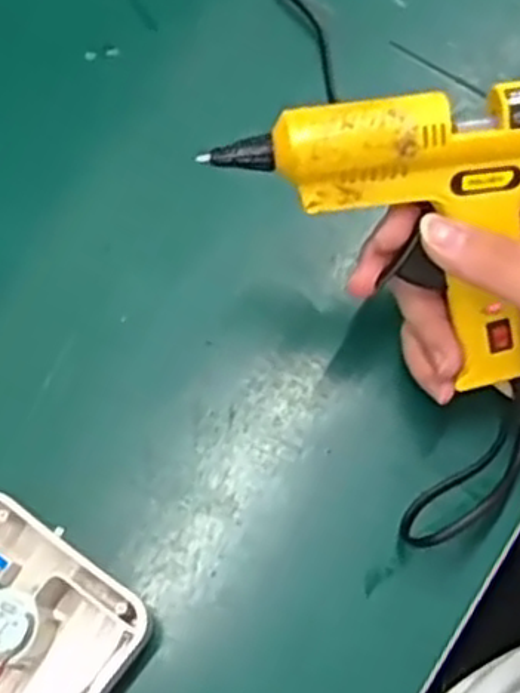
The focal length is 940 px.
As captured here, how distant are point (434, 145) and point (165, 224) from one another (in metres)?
0.170

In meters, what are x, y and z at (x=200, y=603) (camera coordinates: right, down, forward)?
(-0.028, 0.121, 0.431)

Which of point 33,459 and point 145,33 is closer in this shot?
point 33,459

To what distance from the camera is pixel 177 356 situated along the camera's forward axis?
1.595ft

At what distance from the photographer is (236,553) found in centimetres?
44.0

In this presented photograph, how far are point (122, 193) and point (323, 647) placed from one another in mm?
255

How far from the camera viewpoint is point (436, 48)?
0.537m

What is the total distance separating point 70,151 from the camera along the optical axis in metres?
0.515

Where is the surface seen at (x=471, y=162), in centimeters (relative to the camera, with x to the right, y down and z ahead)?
(8.5, -7.2, 39.0)

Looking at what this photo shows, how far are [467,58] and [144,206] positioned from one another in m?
0.193

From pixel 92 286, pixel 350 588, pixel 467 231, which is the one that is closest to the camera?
pixel 467 231

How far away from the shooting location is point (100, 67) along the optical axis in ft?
1.736

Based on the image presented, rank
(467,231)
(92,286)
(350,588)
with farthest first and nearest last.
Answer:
(92,286) → (350,588) → (467,231)

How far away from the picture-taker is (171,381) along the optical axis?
480 mm

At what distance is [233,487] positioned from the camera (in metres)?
0.452

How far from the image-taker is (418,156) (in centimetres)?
38.6

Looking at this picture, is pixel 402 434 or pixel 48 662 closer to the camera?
pixel 48 662

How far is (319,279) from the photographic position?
0.499 metres

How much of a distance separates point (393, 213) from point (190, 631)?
0.208m

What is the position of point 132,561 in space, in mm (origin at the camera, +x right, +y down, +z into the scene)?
(-61, 102, 437)

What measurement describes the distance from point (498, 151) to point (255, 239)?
152 mm

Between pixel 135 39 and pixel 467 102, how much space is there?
7.15 inches

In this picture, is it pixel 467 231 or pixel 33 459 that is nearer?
pixel 467 231
